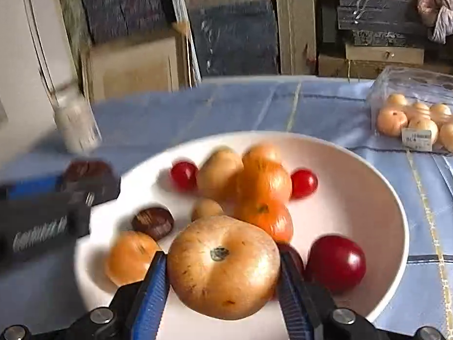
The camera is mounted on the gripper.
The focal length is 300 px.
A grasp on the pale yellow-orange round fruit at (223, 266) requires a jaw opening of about 0.044 m.
